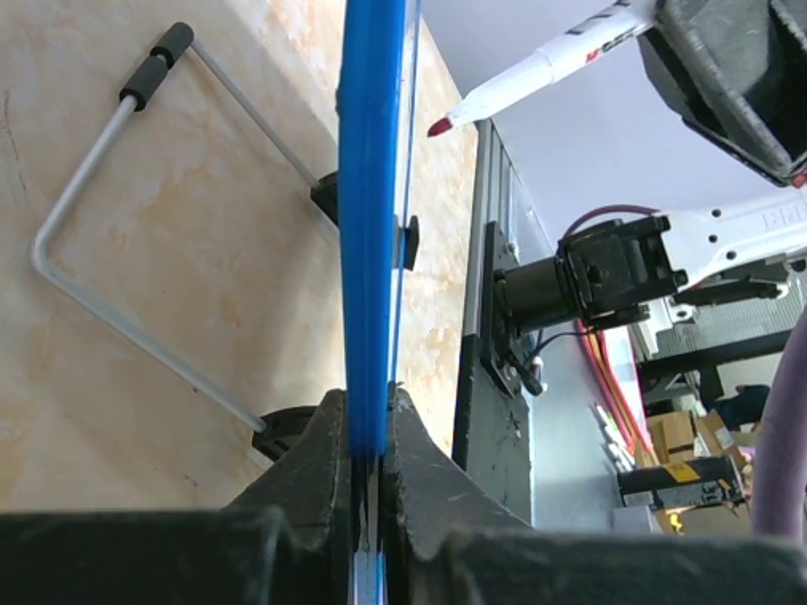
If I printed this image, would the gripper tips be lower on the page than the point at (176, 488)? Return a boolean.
false
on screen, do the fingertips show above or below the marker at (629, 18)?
below
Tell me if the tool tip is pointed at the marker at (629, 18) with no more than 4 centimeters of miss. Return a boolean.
false
